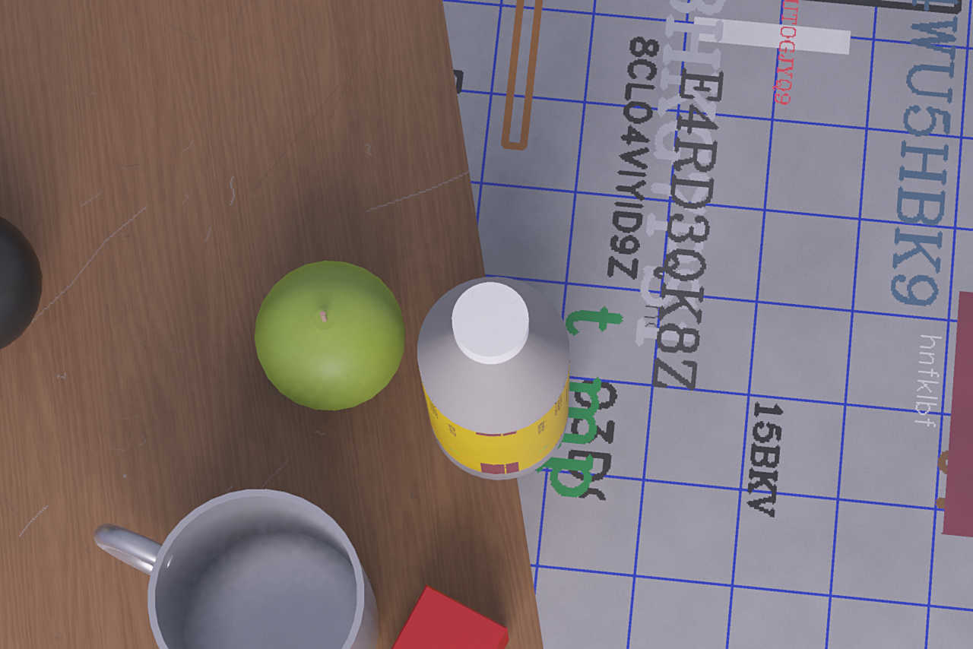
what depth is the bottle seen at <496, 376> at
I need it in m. 1.10
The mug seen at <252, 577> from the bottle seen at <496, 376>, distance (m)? 0.19
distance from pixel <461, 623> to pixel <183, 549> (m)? 0.12
